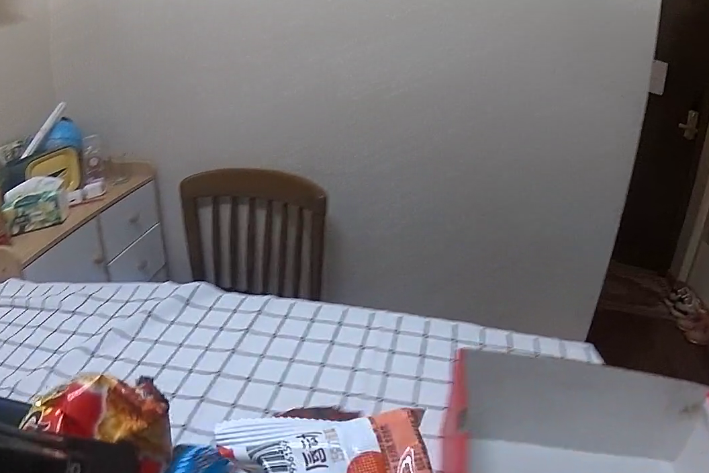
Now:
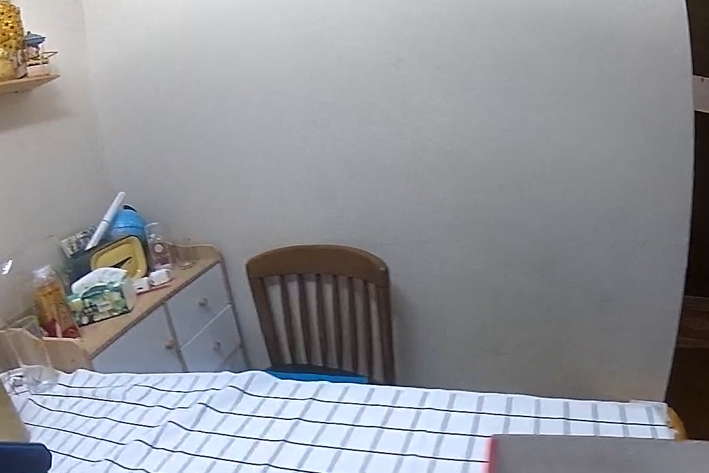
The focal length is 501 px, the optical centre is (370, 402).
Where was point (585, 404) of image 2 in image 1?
[528, 338]
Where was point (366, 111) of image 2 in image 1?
[326, 42]
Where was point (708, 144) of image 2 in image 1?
[652, 122]
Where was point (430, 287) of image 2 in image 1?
[363, 220]
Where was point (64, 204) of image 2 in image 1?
[3, 111]
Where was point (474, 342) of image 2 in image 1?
[401, 278]
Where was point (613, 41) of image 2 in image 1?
[584, 12]
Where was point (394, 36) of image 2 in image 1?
out of view
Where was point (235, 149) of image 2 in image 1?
[185, 67]
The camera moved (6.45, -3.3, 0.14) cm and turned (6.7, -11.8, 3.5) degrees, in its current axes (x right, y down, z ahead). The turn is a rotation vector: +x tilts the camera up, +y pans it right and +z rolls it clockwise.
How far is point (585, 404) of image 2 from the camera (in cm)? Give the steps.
Match in image 1: (528, 338)
Lens distortion: too large to triangulate
Estimated depth ~ 61.3 cm
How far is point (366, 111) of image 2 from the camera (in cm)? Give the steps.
Match in image 1: (326, 42)
Lens distortion: too large to triangulate
Estimated depth ~ 106.5 cm
